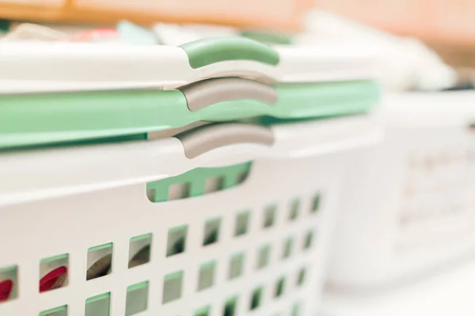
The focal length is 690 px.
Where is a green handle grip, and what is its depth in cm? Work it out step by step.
Pixel: (228, 51)
Endpoints: (180, 46), (278, 54)
Apparent size = sqrt((278 - 180)^2 + (54 - 46)^2) = 98 px
True size: about 9.1 cm
Depth = focal length * true size / apparent size = 690 * 9.1 / 98 = 64.1 cm
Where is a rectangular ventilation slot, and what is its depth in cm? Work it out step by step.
Pixel: (53, 272)
Endpoints: (41, 292), (62, 254)
Apparent size = sqrt((62 - 41)^2 + (292 - 254)^2) = 43 px
True size: about 3.9 cm
Depth = focal length * true size / apparent size = 690 * 3.9 / 43 = 62.6 cm
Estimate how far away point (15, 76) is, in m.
0.529
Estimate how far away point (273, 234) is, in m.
0.770
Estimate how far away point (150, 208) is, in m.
0.647
